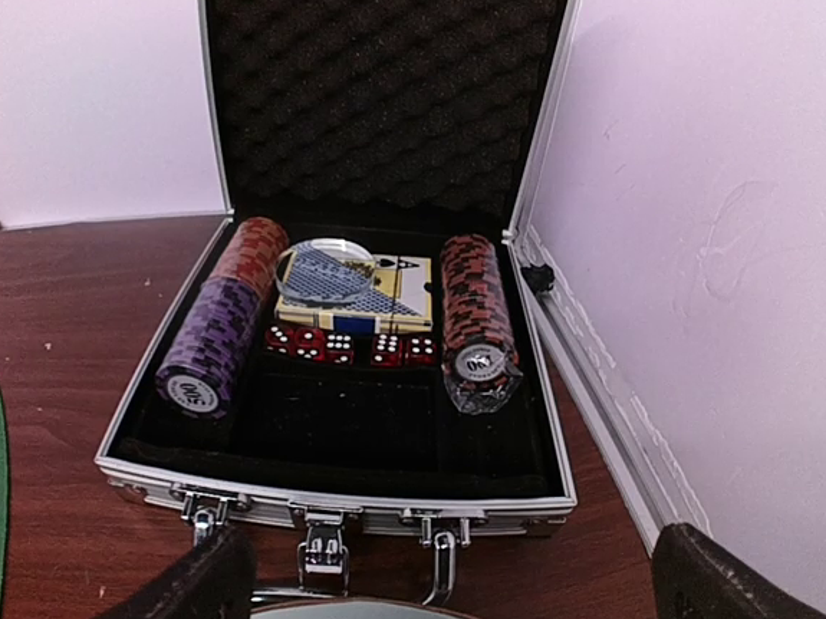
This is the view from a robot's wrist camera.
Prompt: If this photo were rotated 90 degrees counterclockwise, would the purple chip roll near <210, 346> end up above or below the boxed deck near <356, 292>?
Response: below

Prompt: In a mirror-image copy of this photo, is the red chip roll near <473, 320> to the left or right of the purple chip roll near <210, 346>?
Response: left

